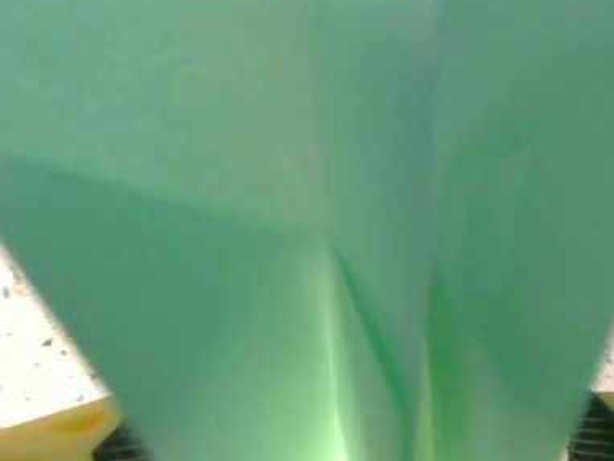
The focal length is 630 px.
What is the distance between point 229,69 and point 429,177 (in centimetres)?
4.5

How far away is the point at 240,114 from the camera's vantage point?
0.125m

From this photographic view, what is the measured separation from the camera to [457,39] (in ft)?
0.375

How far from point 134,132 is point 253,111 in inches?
0.95

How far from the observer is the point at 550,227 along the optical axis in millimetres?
123

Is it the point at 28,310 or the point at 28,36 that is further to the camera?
the point at 28,310

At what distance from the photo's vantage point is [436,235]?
0.122m

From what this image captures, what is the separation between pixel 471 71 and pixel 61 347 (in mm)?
116

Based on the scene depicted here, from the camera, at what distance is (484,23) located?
0.113m

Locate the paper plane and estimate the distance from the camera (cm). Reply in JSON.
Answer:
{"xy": [328, 119], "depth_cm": 12.3}

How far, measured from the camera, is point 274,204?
126 millimetres

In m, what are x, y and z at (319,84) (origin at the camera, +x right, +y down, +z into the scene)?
(0.002, -0.029, 0.122)

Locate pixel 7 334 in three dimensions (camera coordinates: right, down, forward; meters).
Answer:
(-0.073, 0.025, 0.162)

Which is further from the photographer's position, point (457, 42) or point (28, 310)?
point (28, 310)

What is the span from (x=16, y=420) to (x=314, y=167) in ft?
0.352

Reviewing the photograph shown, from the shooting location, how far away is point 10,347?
0.535 ft

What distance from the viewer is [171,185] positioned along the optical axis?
12.7 centimetres
